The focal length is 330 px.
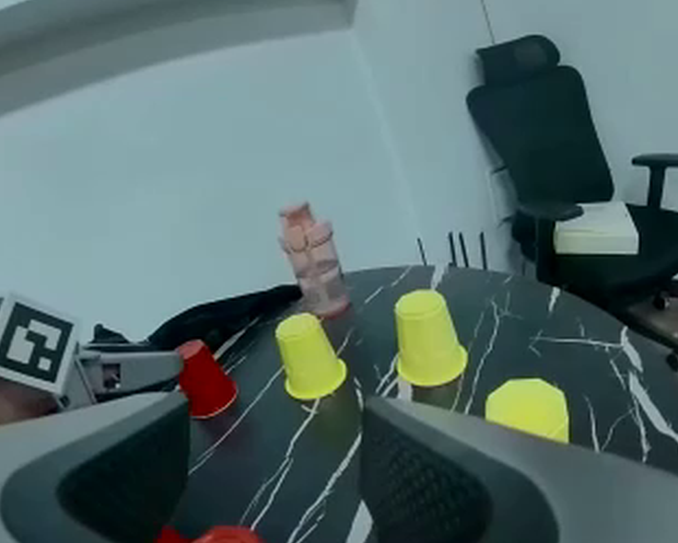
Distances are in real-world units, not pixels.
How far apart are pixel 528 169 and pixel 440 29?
0.58 metres

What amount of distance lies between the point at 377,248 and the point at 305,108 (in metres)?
0.49

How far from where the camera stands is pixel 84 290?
604 mm

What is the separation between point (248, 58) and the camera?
2.445 ft

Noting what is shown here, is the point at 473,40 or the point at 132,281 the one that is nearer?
the point at 132,281

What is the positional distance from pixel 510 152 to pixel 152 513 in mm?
1322

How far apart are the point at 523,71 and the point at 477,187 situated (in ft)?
1.57

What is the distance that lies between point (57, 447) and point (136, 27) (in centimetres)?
91.6

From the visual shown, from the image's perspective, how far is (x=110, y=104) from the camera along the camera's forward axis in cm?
57.4

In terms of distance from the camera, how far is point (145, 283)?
26.96 inches

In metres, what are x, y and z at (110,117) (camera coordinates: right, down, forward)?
(-0.511, -0.349, 0.580)

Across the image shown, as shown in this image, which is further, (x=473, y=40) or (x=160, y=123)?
(x=473, y=40)

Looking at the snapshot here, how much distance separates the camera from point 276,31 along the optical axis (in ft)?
2.55

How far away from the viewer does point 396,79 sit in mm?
932

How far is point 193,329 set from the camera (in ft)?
1.64

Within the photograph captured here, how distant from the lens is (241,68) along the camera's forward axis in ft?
2.43

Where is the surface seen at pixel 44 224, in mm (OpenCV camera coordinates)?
(-633, -90, 534)

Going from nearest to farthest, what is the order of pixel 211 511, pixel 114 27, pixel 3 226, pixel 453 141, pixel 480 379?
pixel 211 511 → pixel 480 379 → pixel 3 226 → pixel 114 27 → pixel 453 141

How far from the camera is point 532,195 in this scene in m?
1.12

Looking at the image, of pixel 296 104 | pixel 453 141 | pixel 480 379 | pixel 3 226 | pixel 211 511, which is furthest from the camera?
pixel 453 141

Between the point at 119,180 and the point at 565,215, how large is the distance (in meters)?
1.11

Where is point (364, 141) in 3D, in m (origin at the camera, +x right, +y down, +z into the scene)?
(0.088, -0.404, 0.991)
